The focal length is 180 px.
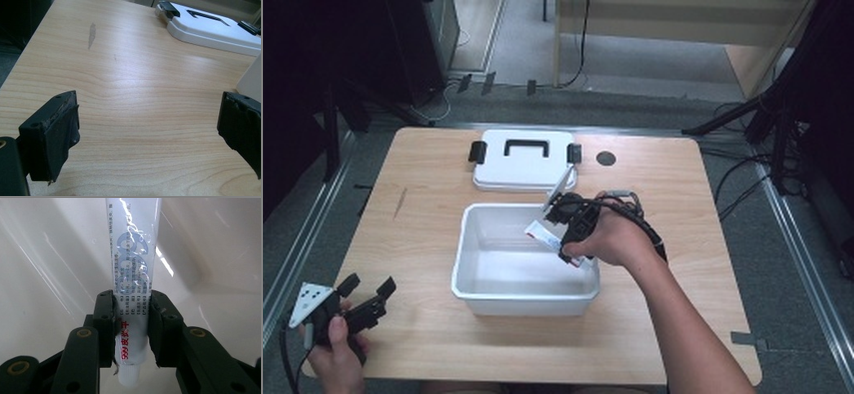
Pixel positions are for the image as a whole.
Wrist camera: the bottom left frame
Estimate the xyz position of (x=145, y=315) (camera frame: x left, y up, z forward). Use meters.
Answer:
(-0.008, -0.010, 0.096)

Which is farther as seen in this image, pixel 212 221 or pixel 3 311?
pixel 212 221

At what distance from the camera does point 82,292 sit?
0.657 ft

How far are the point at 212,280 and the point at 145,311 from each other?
128 millimetres

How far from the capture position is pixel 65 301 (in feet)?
0.663

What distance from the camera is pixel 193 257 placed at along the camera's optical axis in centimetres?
19.0

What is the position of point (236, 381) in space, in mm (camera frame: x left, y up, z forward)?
(-29, -24, 52)

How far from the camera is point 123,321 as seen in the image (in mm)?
97

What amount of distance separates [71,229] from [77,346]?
16.2 centimetres

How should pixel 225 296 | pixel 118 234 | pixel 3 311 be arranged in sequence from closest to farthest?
pixel 118 234 < pixel 3 311 < pixel 225 296

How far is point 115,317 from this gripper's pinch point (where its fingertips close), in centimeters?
2.0

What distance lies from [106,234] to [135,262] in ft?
0.384

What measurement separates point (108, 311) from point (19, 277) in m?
0.143

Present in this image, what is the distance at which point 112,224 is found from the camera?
80 millimetres

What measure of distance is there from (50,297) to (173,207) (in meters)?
0.164

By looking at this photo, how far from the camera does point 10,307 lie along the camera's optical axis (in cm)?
14.9

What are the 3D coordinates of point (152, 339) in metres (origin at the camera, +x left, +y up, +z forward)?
(-0.011, -0.022, 0.093)

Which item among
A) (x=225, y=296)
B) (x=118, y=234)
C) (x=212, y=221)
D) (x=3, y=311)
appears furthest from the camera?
(x=225, y=296)

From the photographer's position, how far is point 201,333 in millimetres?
74

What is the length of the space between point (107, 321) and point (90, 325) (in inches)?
0.41

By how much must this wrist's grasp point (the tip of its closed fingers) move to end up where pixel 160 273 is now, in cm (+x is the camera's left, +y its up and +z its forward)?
(-3.2, 3.0, 8.1)

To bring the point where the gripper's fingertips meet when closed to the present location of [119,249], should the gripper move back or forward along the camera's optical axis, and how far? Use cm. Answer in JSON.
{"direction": "back", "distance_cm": 2.9}

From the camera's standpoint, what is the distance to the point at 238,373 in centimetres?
5.4

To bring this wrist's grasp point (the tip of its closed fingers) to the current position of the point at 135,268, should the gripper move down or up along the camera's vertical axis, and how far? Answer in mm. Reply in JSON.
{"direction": "up", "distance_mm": 20}

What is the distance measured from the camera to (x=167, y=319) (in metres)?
0.077

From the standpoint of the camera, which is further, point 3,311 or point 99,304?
point 3,311
